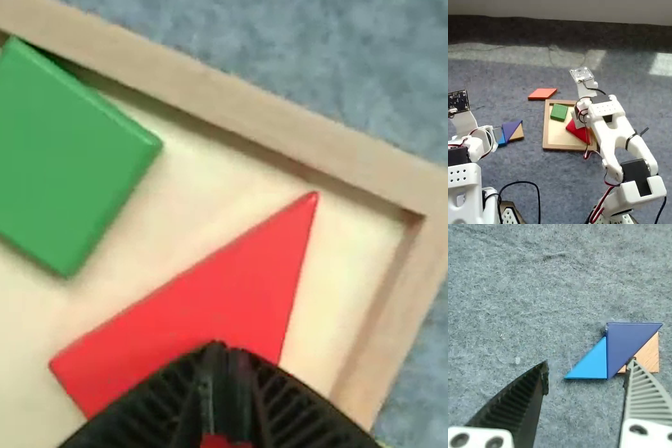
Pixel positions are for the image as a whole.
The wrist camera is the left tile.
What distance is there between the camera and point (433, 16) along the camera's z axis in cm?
12.2

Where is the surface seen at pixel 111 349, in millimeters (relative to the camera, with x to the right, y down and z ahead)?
(-24, 27, 125)

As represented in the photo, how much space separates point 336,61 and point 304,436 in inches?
3.04

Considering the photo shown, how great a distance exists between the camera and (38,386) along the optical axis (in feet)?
0.438

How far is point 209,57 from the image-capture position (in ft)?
0.413

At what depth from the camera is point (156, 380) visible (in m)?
0.107

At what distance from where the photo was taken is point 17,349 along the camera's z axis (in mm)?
133

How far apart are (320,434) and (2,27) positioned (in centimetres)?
9.7

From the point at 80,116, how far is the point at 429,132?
7.3 cm

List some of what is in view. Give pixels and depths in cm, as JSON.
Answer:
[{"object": "square wooden tray", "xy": [227, 99], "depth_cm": 11.8}]

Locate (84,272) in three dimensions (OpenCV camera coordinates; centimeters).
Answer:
(-3.1, 1.1, 13.0)

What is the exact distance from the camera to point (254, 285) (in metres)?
0.121

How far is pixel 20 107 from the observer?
0.118 meters

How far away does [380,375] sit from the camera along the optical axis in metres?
0.124

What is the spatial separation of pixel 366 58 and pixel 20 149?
0.242 ft

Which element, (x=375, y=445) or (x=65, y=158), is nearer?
(x=375, y=445)

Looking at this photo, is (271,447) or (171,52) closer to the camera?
(271,447)

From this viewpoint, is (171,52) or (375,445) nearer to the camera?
(375,445)
